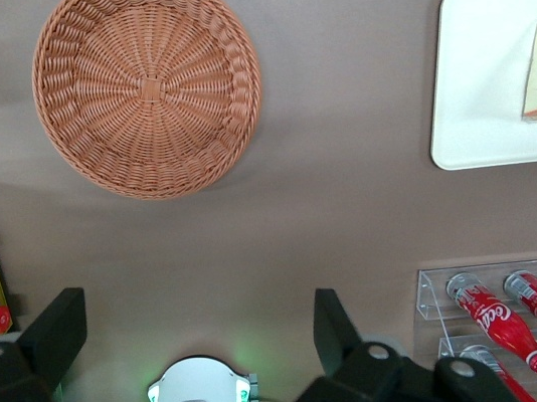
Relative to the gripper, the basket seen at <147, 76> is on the left.
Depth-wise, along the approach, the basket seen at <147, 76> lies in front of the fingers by 39cm.
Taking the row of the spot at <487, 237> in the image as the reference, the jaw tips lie below it.
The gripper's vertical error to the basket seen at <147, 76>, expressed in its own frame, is 12cm up.
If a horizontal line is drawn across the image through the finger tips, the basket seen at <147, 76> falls above it.
